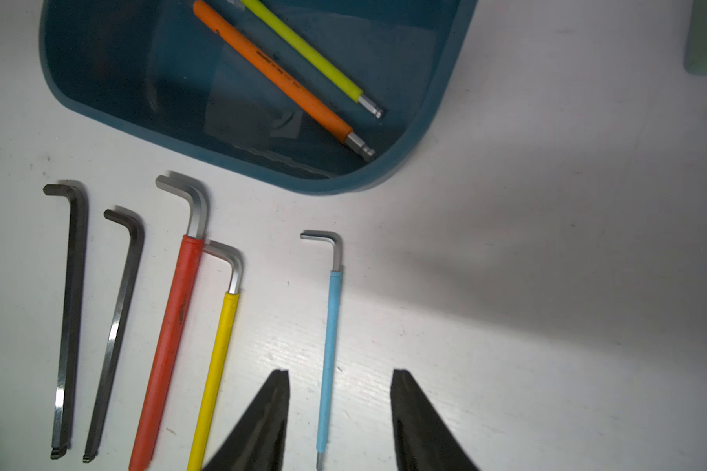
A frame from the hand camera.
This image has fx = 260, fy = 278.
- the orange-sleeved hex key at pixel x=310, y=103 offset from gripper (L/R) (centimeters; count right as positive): -1.7
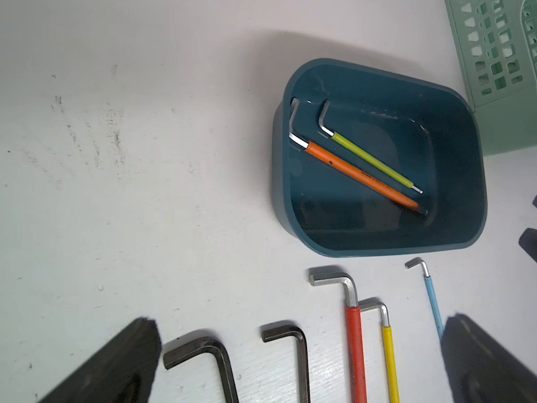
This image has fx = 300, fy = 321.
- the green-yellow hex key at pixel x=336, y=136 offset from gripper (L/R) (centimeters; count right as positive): 3.7
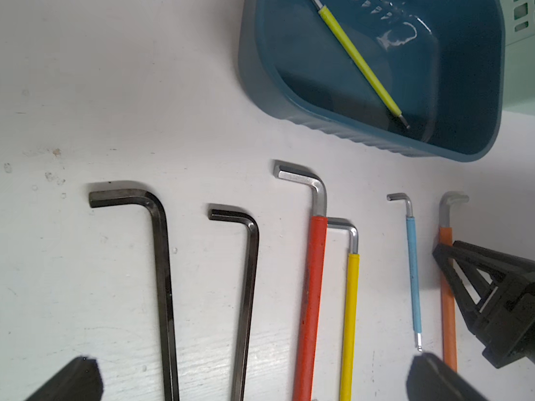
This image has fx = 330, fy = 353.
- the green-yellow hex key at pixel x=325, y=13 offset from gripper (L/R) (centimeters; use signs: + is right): 6.1
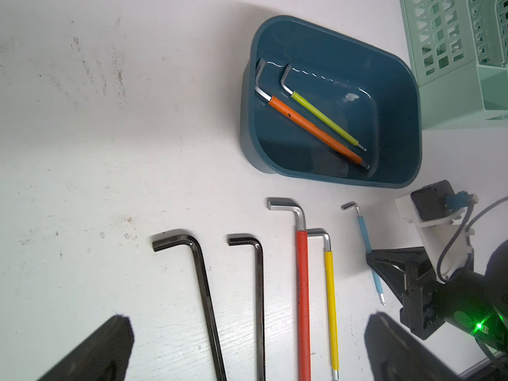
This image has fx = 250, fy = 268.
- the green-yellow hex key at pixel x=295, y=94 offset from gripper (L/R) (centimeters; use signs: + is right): 6.0
